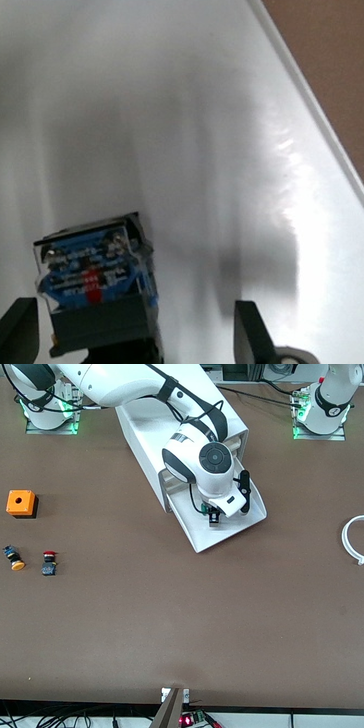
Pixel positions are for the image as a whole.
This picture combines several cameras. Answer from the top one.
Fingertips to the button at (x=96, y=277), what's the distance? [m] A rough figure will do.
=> 0.03 meters.
